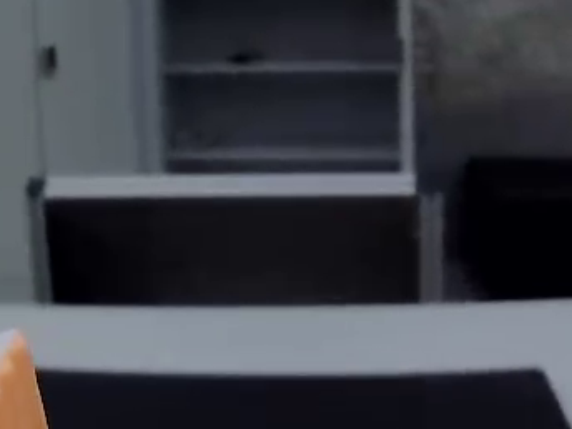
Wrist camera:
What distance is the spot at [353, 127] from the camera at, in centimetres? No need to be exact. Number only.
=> 383
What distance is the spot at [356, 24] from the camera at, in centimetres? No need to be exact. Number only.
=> 371
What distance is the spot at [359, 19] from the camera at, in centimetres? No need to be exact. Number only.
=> 370
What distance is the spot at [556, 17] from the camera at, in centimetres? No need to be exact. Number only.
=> 380
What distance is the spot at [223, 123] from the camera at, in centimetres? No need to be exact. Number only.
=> 388
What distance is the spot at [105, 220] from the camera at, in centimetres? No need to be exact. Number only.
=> 173
